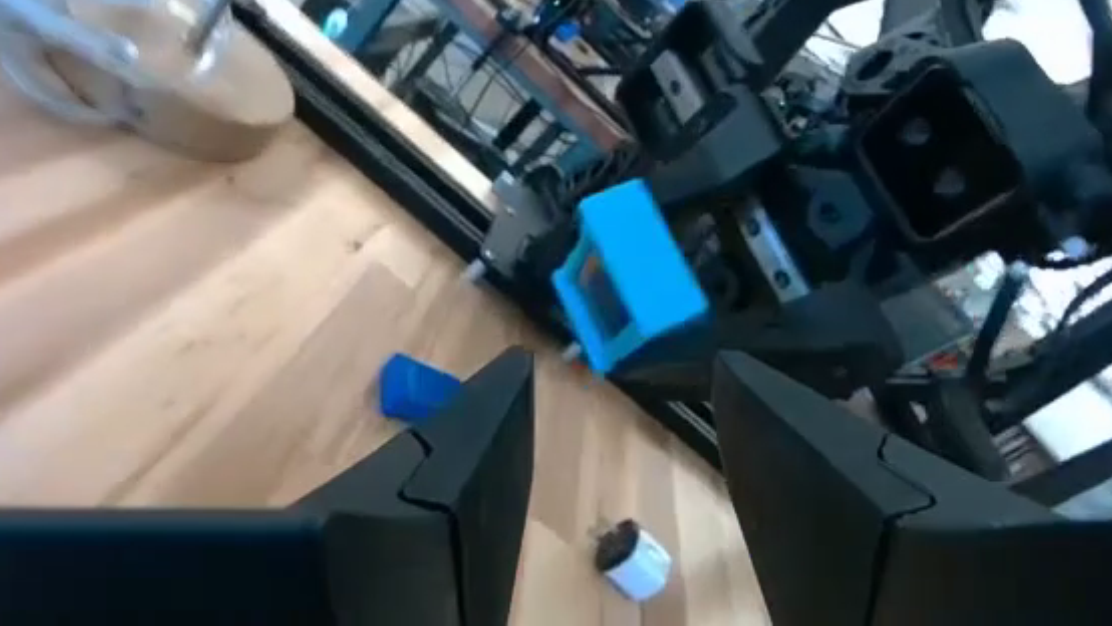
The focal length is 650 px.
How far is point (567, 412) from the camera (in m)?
0.497
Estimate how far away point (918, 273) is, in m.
0.215
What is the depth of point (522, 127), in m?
2.303
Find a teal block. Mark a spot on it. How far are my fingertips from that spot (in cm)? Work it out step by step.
Where the fingertips would meet: at (620, 384), depth: about 11.0 cm
Teal block: at (629, 279), depth: about 14.9 cm
Ahead = object depth - fingertip depth = 14.9 - 11.0 = 3.9 cm
Right of the fingertips: about 0.6 cm
Down from the fingertips: about -1.7 cm
Straight-line distance = sqrt(ahead^2 + right^2 + down^2) = sqrt(3.9^2 + 0.6^2 + (-1.7)^2) = 4.3 cm
